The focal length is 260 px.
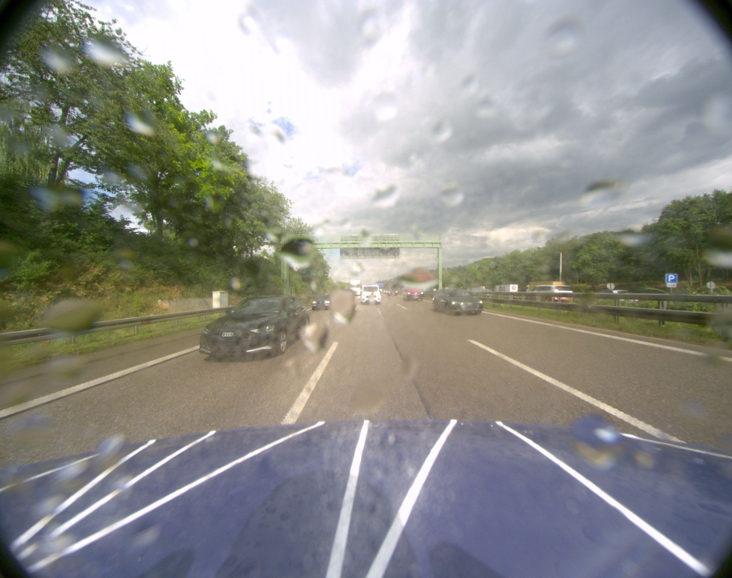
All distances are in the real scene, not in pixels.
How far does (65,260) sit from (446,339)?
17.5 meters

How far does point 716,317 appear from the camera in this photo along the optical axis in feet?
22.1

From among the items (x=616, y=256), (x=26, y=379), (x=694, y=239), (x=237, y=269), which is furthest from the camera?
(x=616, y=256)

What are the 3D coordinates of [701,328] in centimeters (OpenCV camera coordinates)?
(808, 88, 622)

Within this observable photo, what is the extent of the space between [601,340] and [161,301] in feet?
65.7

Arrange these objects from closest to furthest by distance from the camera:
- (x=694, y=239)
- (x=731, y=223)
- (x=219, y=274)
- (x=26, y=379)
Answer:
(x=26, y=379), (x=219, y=274), (x=731, y=223), (x=694, y=239)

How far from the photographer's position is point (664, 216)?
46.1 metres

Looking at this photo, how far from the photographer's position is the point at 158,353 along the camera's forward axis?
7.36m

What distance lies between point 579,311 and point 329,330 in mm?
9752

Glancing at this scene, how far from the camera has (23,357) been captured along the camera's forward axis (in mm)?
7643

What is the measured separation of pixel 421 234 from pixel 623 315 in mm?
26541

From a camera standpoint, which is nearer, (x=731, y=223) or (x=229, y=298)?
(x=229, y=298)

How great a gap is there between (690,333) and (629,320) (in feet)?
3.91

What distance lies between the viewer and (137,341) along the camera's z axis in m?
8.88

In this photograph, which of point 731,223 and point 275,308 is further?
point 731,223

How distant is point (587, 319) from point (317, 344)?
35.0 feet

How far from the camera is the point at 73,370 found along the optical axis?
5.88 m

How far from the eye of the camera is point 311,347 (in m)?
7.51

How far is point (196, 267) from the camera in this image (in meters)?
20.5

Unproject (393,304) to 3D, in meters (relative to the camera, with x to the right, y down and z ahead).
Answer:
(2.52, 1.24, 25.26)

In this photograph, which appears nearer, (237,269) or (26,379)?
(26,379)

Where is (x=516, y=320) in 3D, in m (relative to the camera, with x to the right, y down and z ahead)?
(6.89, 1.31, 11.88)

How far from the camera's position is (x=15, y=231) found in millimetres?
11013
